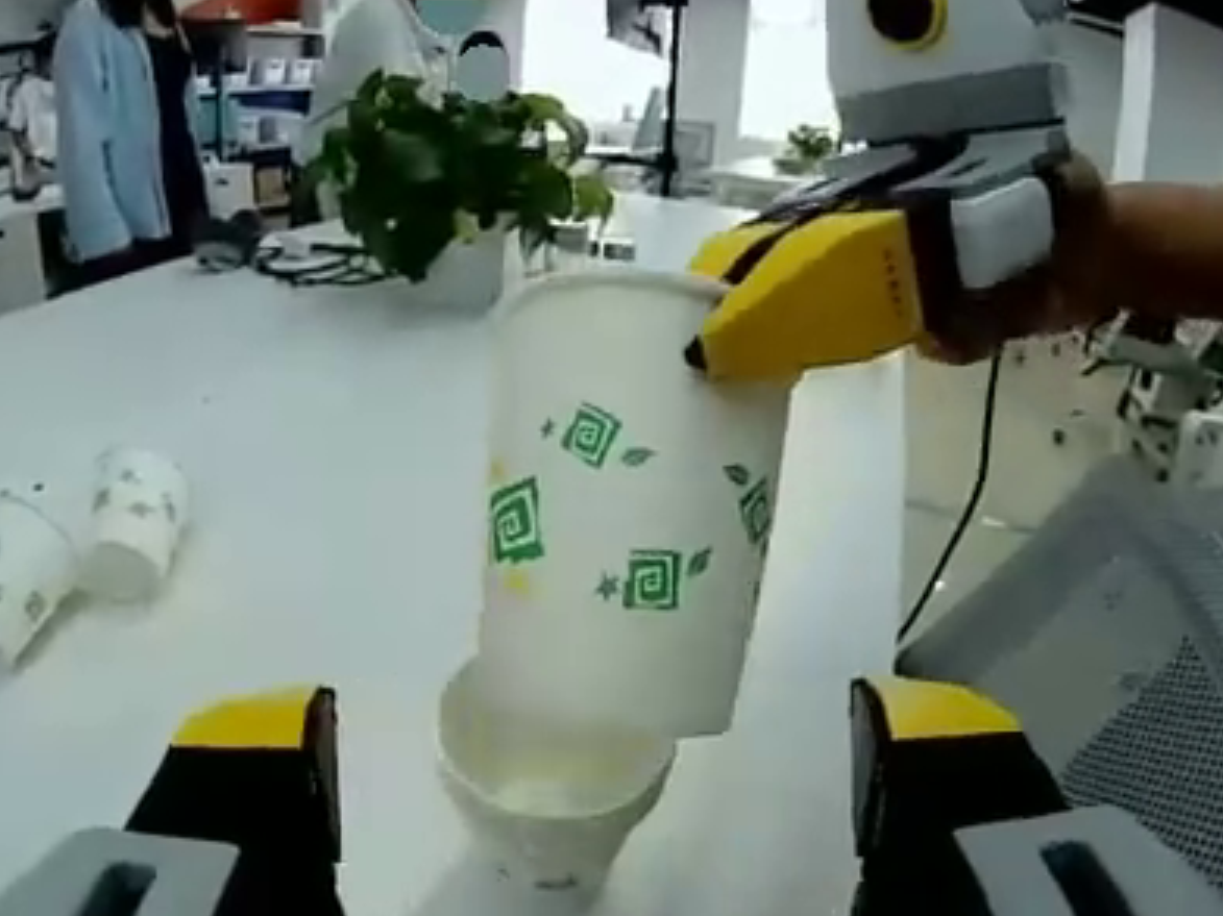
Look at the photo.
Measured across, the white paper cup at pixel (630, 467) comes to 5.7 centimetres.
The estimated distance from the white paper cup at pixel (630, 467) to the potted plant at pixel (436, 176) is 64.9 centimetres.
In this photo, of the white paper cup at pixel (630, 467) and the potted plant at pixel (436, 176), the one closer to the camera is the white paper cup.
